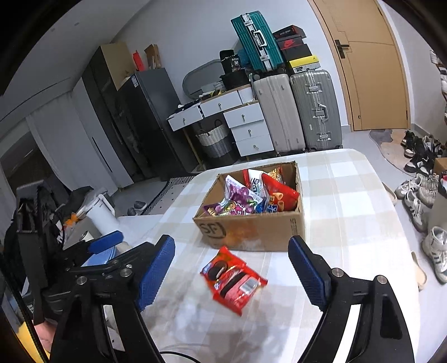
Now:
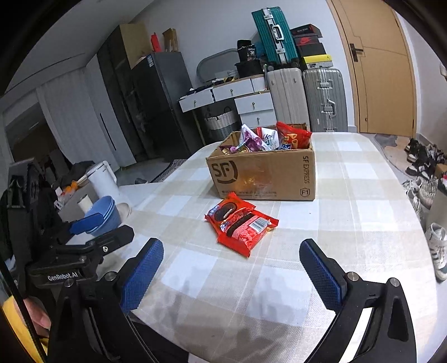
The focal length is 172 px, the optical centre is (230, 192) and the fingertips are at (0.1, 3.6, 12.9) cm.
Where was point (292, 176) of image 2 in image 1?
[280, 233]
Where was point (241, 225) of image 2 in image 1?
[232, 286]
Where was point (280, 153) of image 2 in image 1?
[266, 217]
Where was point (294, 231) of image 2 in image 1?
[283, 287]
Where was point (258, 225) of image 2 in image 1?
[247, 286]
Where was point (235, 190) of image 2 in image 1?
[226, 244]
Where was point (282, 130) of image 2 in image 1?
[268, 186]
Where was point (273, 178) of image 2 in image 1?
[261, 235]
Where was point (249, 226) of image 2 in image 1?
[240, 288]
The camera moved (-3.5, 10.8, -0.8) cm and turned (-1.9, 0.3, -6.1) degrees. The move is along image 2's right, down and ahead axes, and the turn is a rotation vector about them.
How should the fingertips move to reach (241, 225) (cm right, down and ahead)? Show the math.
Match in image 1: (232, 286)
Lens distortion: too large to triangulate
Estimated depth ≈ 29.9 cm
Right of the camera = (x − centre x) × depth ÷ focal length = (241 − 230) × 29.9 ÷ 172 = 1.9 cm
Down from the camera = (y − centre y) × depth ÷ focal length = (225 − 192) × 29.9 ÷ 172 = 5.7 cm
Offset = (right, down, depth) − fingertips = (1.9, 5.7, 29.9) − (0.1, 3.6, 12.9) = (1.8, 2.1, 17.0) cm
If I closed now, would that point be between the fingertips? no
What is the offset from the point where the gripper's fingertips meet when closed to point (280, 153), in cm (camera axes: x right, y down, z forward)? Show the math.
Match in image 1: (266, 217)
Lens distortion: small
With the camera's turn undone = (266, 217) rotated by (1.9, -0.3, 6.1) degrees = (262, 215)
Disparity in y = 215 − 153 = 62 px
Pixels from centre = 215 − 192 = 23 px
Depth = (focal length × move down − pixels from centre × move ahead) ÷ disparity = (172 × 10.8 − 23 × (-0.8)) ÷ 62 = (1857.6 − (-18.4)) ÷ 62 = 1876 ÷ 62 = 30.3 cm
Right of the camera ≈ 9.2 cm
Down from the camera ≈ -7.2 cm
Offset = (right, down, depth) − fingertips = (9.2, -7.2, 30.3) − (0.1, 3.6, 12.9) = (9.1, -10.8, 17.4) cm
If I closed now, would that point be between the fingertips? no
